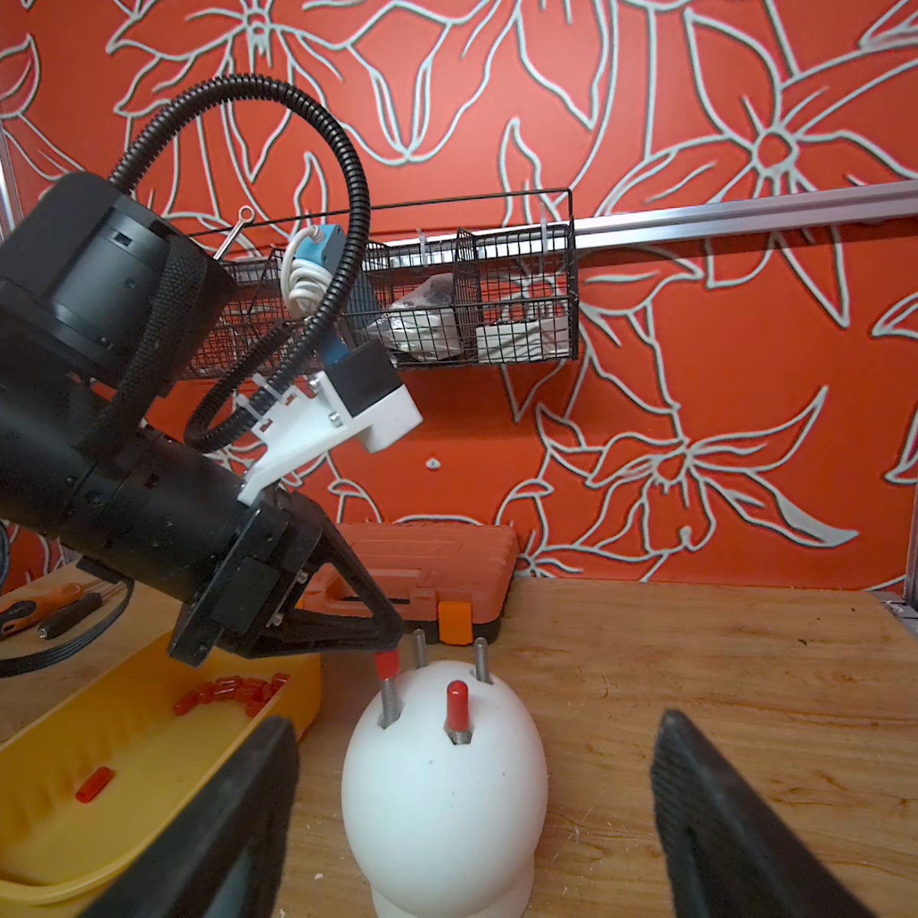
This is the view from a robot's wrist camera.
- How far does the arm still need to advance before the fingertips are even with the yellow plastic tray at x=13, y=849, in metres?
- 0.129 m.
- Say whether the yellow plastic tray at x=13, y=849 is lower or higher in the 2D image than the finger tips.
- Lower.
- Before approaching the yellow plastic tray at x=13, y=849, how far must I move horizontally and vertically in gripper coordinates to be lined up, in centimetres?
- 30.9 cm left, then 28.9 cm down.
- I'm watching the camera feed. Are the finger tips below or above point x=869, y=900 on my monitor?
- Above.
